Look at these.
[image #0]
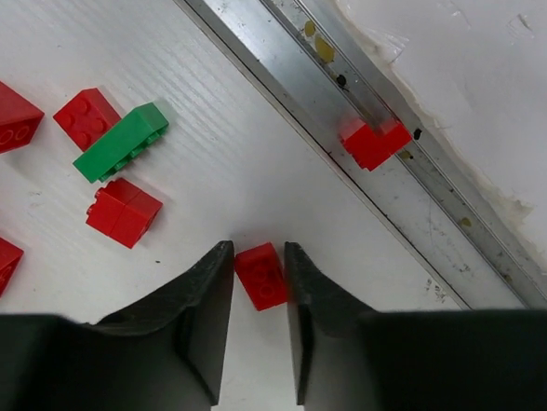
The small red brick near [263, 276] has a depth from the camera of 143 mm.
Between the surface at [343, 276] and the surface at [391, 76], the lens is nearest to the surface at [391, 76].
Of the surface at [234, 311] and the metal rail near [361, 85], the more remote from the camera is the surface at [234, 311].
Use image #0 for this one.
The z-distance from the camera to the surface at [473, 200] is 157 mm.
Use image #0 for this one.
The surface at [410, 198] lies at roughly 155 mm from the camera.
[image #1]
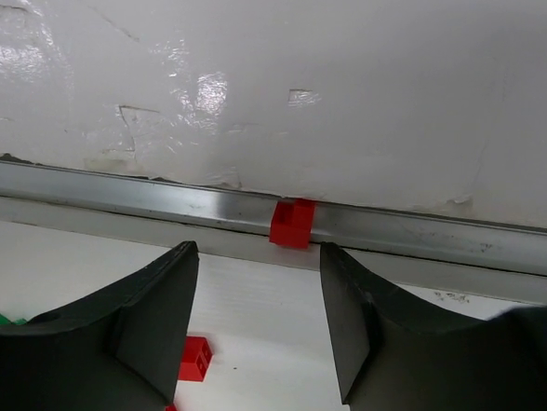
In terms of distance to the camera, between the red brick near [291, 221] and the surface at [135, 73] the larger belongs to the red brick near [291, 221].
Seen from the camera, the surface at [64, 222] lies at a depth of 167 mm.
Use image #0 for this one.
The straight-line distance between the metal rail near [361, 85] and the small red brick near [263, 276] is 83 mm.
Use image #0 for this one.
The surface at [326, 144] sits 150 mm from the camera.
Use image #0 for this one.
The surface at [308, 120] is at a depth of 147 mm.
